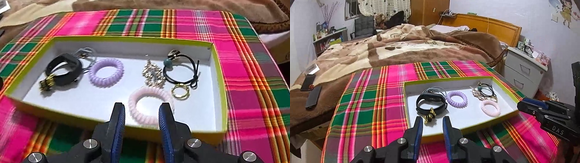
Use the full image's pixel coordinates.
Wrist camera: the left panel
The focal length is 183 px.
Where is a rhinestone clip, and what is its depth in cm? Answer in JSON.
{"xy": [154, 73], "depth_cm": 25.4}
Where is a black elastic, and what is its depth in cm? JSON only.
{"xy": [180, 68], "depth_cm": 26.3}
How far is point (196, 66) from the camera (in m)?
0.264
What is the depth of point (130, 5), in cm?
63.8
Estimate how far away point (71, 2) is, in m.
0.707
